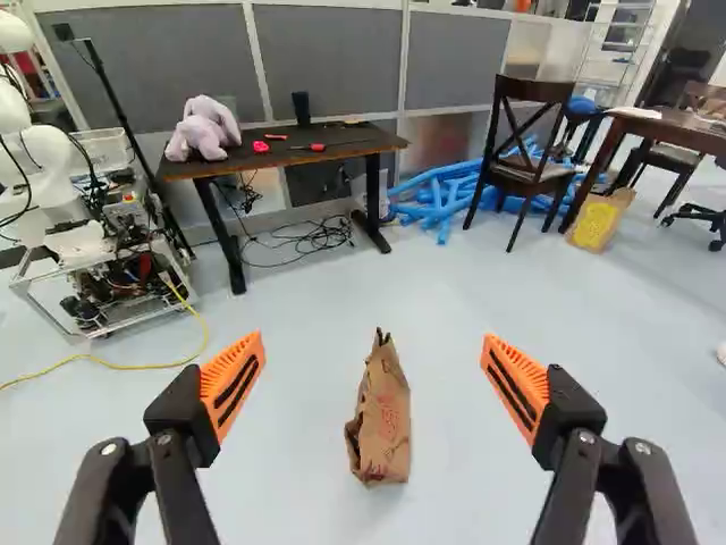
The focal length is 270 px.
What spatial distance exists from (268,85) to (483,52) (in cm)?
142.8

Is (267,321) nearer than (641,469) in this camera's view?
No

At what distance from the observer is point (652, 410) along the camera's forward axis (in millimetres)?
990

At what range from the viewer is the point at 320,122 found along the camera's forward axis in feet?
5.371

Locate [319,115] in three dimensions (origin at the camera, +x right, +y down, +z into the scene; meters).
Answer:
(-0.328, -1.021, 1.623)

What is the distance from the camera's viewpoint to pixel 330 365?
1.135 m

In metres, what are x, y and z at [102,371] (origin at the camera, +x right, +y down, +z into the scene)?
(-1.127, 0.364, 1.097)

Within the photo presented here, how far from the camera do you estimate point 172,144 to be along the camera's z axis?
104.6 cm

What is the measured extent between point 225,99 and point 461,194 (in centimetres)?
158.9

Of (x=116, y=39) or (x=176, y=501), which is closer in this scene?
(x=176, y=501)

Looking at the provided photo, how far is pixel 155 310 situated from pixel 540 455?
5.147 ft

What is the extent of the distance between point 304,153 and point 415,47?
1.134 metres

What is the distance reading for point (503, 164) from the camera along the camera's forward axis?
1.575 metres

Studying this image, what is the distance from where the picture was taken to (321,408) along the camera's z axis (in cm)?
100.2

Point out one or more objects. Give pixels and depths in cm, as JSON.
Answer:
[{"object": "dark table", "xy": [373, 143], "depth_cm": 129.9}, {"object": "bag", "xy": [383, 420], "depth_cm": 76.1}]

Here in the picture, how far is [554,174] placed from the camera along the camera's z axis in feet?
5.152

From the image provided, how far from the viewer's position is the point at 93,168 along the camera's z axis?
3.108ft

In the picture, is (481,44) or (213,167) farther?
(481,44)
